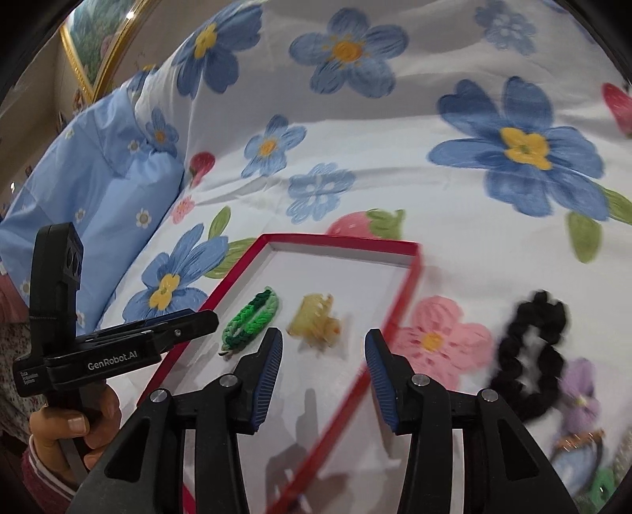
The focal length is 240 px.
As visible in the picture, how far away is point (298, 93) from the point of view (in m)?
0.329

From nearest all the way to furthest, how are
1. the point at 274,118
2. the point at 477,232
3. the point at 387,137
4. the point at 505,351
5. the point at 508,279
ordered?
the point at 505,351 → the point at 508,279 → the point at 477,232 → the point at 387,137 → the point at 274,118

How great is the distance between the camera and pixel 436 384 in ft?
0.237

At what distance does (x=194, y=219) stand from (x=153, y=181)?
0.225 meters

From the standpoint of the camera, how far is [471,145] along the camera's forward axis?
248 millimetres

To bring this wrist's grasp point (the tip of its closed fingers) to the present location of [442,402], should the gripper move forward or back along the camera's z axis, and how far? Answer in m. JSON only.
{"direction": "back", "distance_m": 0.066}

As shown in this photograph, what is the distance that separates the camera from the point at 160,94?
1.297 feet

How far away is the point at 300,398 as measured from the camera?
16.8cm

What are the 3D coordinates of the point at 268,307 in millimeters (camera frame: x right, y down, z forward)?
(-53, 36, 243)

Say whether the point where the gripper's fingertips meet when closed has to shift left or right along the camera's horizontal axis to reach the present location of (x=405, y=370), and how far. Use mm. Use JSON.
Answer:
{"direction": "right", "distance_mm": 31}

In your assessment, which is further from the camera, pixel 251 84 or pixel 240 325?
pixel 251 84

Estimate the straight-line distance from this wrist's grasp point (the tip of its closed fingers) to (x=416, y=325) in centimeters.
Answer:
8.2

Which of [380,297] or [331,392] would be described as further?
[380,297]

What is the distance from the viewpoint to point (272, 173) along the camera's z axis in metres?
0.380

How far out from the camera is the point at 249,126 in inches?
16.24

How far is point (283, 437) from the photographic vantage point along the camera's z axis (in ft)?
0.489

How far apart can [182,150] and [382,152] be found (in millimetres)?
541

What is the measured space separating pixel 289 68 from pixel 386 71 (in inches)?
6.20

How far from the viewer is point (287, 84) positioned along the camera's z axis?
0.321 meters

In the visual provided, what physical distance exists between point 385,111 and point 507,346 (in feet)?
1.148

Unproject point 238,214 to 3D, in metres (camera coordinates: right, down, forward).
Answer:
(-0.140, -0.096, 0.392)

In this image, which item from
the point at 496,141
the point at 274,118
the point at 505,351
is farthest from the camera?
the point at 274,118

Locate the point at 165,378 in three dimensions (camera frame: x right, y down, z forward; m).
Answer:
(-0.186, 0.129, 0.227)

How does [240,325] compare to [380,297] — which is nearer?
[380,297]

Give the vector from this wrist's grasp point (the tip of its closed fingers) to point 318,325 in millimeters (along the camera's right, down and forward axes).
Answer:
(-3, 4, 52)

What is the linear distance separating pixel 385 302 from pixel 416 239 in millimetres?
68

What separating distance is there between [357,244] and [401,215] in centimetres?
5.7
